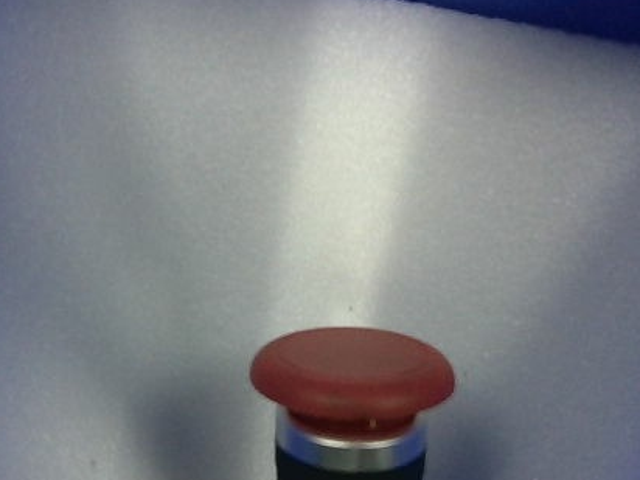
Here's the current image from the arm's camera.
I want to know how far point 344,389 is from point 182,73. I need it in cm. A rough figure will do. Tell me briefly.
Estimated: 8cm.

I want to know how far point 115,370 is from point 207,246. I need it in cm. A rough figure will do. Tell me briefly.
Estimated: 4cm.

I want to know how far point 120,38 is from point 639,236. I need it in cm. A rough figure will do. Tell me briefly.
Estimated: 12cm.

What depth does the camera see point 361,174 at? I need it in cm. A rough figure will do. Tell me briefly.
I'd estimate 16cm.

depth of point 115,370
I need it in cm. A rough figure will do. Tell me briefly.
The camera is 17cm from point 115,370.

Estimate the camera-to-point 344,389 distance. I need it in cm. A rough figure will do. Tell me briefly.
It's roughly 14cm from the lens.

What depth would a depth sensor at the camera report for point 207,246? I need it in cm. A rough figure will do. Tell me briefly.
Roughly 17cm from the viewpoint.

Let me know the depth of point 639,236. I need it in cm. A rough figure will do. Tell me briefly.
Around 17cm.

